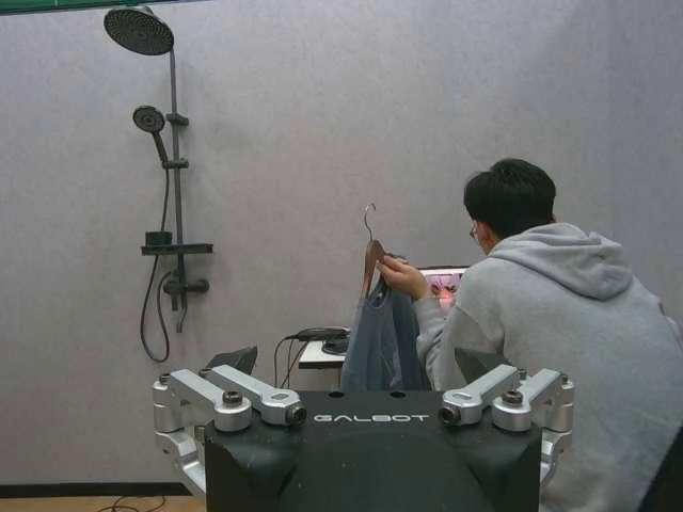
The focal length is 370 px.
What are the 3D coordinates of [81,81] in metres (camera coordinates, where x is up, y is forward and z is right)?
(0.749, 1.579, -1.109)

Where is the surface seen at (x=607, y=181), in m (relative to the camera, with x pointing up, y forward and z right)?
(0.289, 1.445, 1.060)

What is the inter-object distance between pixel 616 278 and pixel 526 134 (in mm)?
1021

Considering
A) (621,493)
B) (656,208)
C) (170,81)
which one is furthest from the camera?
(170,81)

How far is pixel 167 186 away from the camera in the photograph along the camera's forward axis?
5.118 feet

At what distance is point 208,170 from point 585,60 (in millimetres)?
1578

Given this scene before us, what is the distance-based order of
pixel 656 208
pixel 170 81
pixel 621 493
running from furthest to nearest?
pixel 170 81 → pixel 656 208 → pixel 621 493

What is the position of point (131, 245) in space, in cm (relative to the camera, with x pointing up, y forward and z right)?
(3.9, 158.0, -89.0)

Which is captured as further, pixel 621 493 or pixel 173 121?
pixel 173 121

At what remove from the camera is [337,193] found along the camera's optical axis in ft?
5.003

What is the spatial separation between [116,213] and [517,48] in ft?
5.882

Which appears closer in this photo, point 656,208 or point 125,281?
point 656,208

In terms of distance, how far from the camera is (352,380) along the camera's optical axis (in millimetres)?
746

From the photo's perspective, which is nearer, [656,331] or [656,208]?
[656,331]

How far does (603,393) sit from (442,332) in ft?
0.883

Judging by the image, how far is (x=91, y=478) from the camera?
1.618 m

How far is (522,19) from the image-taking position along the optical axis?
145.9 cm

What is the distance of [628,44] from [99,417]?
8.461ft

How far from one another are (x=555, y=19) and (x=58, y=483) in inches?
112.44

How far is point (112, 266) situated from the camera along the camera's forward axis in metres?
1.587

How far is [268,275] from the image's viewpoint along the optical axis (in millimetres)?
1549

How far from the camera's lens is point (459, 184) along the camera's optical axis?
1484 millimetres

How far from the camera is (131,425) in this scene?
5.243 ft
